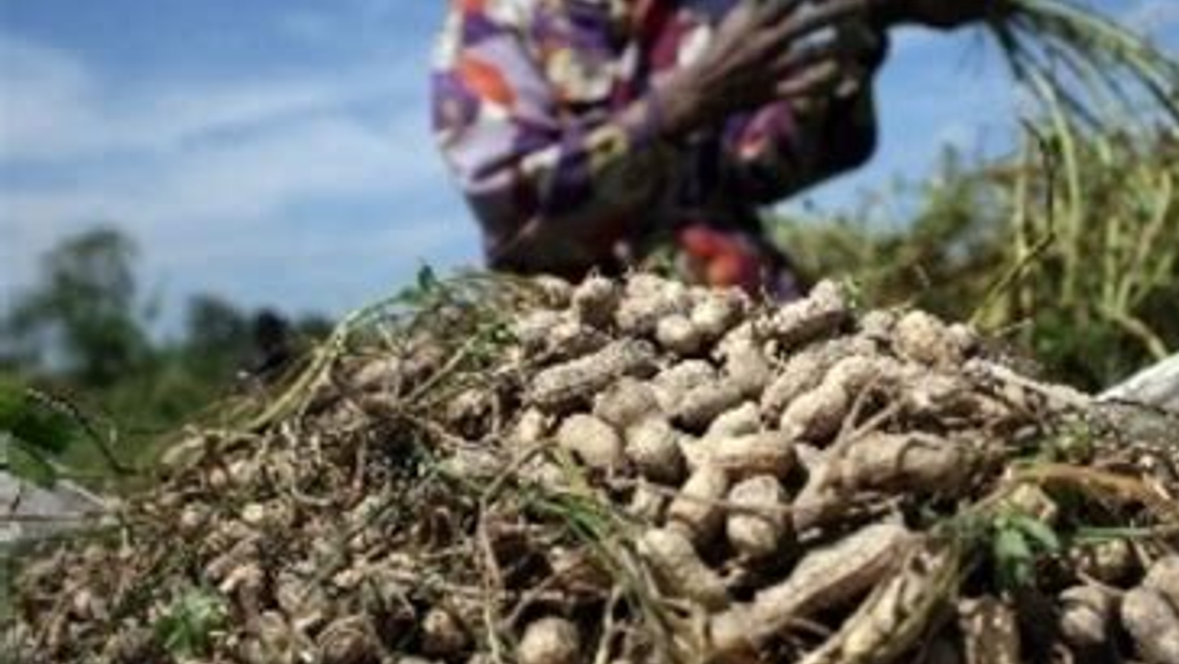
**How far are the patterned long-sleeve shirt @ (604, 134) and the shirt sleeve @ (536, 137) from each other? Reply in plain English.**
Around 0.08 metres.

